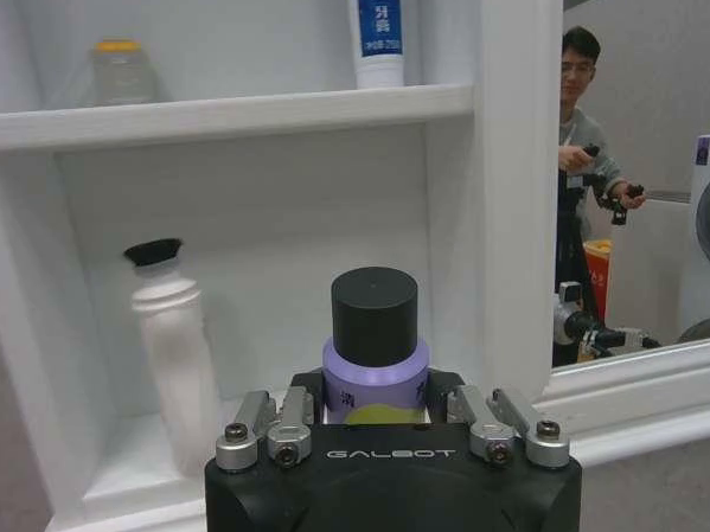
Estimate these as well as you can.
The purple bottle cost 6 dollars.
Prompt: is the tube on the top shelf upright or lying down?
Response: upright

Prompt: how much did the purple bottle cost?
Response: The purple bottle cost 6 dollars.

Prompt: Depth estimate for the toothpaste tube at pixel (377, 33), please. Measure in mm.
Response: 294 mm

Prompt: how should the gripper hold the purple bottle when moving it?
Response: upright, with a gentle grip

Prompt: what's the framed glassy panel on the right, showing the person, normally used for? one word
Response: reflection

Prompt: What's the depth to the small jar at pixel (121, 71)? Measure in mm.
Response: 301 mm

